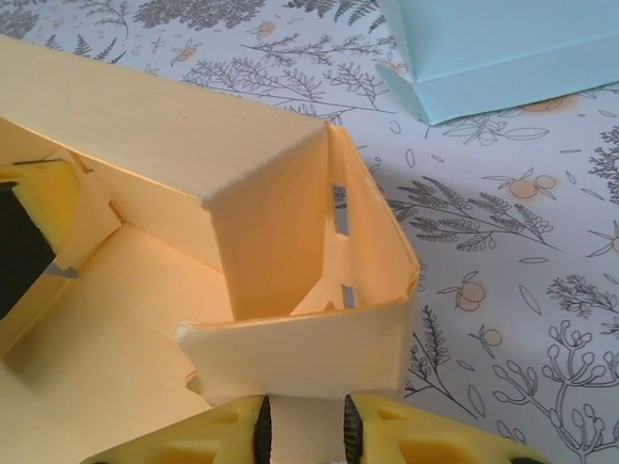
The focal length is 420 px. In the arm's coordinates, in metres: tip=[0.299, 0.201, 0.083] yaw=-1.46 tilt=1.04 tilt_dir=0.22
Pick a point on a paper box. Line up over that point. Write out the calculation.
Paper box: pixel (237, 245)
Where the gripper would land: (308, 414)
Gap right in the image: about -0.007 m
Gap up in the image: about 0.024 m
Image right, in the arm's axes = (cos(yaw), sin(yaw)) = (cos(-1.46), sin(-1.46)) = (0.111, -0.994)
Image up, in the arm's axes = (-sin(yaw), cos(yaw)) = (0.994, 0.111)
Move = gap right * image right + gap up * image up = -0.007 * (0.111, -0.994) + 0.024 * (0.994, 0.111) = (0.023, 0.010) m
New position = tip + move = (0.299, 0.201) + (0.023, 0.010) = (0.322, 0.211) m
Length of the move = sqrt(0.023^2 + 0.010^2) = 0.025 m
Lined up before moving (within 0.02 m)? 0.025 >= 0.02, so no
